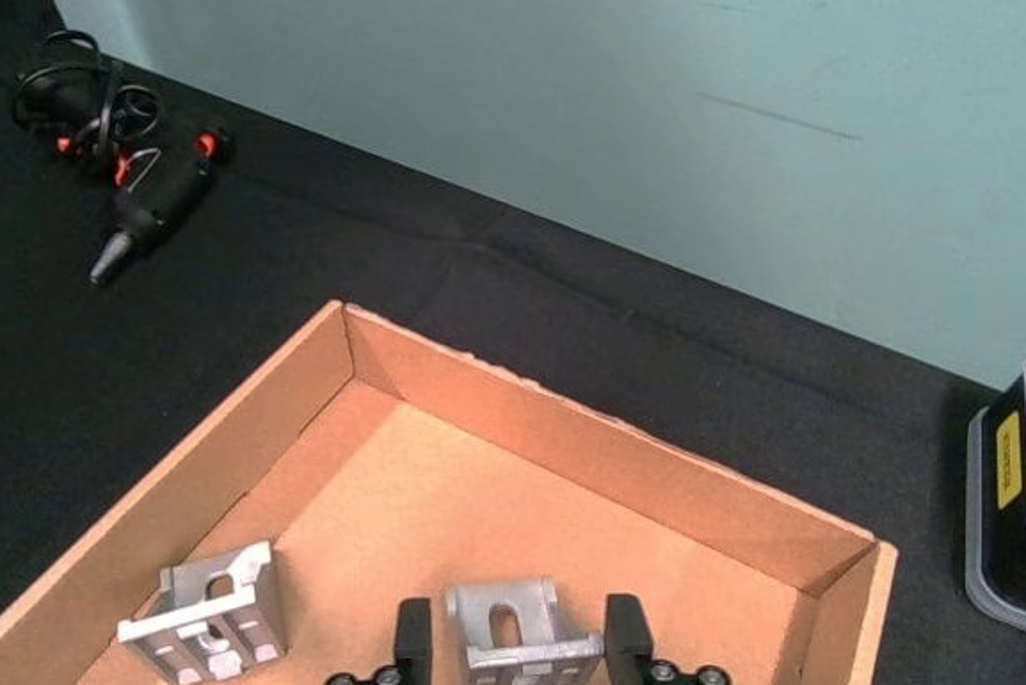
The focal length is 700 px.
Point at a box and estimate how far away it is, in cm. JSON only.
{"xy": [402, 468], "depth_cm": 26.0}
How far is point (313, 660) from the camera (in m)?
0.214
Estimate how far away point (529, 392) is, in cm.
23.8
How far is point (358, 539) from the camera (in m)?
0.240
